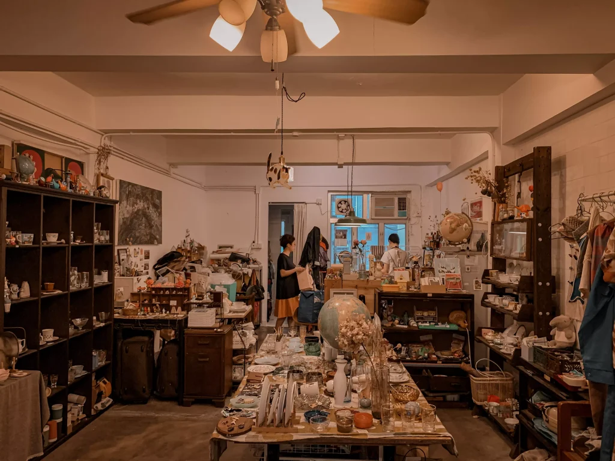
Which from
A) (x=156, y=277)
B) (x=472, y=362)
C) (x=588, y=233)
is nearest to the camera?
(x=588, y=233)

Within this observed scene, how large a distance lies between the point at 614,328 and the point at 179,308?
4.36 m

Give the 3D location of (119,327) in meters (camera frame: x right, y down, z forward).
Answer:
(-2.20, 1.13, 4.93)

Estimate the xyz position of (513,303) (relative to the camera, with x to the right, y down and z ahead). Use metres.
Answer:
(2.01, 0.71, 4.13)

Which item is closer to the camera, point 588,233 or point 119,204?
point 588,233

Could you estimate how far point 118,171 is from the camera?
5473 mm

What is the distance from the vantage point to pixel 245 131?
16.4ft

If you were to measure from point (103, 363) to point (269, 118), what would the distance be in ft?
10.7

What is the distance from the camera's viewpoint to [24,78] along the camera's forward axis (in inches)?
151

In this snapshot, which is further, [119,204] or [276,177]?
[119,204]

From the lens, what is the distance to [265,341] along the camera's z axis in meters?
3.96

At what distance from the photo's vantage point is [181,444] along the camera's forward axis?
3881 mm

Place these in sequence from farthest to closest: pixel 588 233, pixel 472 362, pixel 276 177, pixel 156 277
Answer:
1. pixel 156 277
2. pixel 472 362
3. pixel 276 177
4. pixel 588 233

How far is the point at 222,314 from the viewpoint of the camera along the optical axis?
5.00 meters

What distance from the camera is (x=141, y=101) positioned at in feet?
16.1

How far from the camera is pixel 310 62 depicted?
2.97 meters

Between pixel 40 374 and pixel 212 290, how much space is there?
250 cm

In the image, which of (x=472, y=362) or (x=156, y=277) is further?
(x=156, y=277)

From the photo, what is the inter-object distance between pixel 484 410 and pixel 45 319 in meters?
4.49

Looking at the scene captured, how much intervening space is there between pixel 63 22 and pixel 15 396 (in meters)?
2.62

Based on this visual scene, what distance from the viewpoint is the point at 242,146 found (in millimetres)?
6707

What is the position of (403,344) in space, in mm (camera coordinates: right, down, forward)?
(1190, 1405, 5211)

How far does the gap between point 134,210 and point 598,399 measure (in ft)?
17.8
